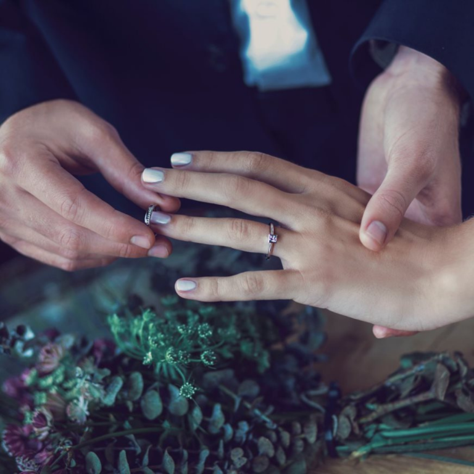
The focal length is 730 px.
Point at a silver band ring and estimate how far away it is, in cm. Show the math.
Pixel: (271, 240)
Edges: (267, 259), (273, 223)
Apparent size = sqrt((273 - 267)^2 + (259 - 223)^2) = 36 px
Actual size ≈ 2.0 cm
Depth = focal length * actual size / apparent size = 730 * 2.0 / 36 = 40.6 cm
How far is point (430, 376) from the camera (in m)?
0.403
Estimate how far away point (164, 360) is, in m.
0.375
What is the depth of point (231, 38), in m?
0.547
